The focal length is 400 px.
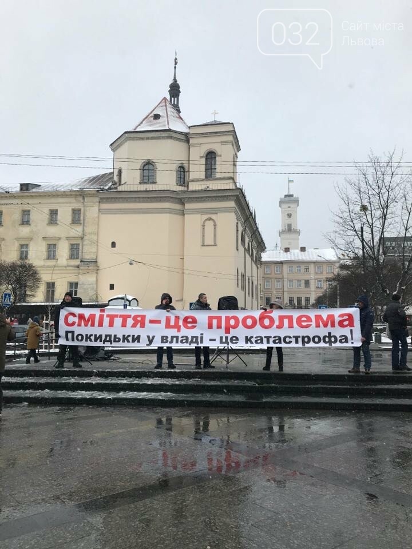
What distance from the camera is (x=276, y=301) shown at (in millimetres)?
10336

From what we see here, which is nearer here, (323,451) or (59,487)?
(59,487)

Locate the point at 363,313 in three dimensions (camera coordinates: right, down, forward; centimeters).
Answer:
(378, 93, 964)

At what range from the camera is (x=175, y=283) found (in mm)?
43094

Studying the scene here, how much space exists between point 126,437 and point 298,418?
9.49 ft

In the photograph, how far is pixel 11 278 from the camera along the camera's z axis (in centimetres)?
3912

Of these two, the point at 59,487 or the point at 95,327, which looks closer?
the point at 59,487

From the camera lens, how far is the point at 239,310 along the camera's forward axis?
33.6 feet

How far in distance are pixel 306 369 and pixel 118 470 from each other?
680cm

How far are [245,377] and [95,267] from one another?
3722 cm

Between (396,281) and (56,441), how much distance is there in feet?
151

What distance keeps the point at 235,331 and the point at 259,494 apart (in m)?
6.20

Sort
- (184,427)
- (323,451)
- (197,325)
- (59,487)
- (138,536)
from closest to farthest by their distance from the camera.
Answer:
(138,536), (59,487), (323,451), (184,427), (197,325)

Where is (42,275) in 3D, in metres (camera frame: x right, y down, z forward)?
(-18.30, 0.16, 44.88)

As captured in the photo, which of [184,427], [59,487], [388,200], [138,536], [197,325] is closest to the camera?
[138,536]

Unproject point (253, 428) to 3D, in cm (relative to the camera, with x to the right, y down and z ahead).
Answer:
(73, 235, 611)

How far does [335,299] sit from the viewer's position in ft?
244

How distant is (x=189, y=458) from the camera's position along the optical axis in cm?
481

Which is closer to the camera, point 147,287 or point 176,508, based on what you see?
point 176,508

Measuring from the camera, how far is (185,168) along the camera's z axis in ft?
146

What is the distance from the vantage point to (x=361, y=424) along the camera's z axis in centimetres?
636

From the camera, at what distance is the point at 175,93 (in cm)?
6569

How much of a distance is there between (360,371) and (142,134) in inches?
1598
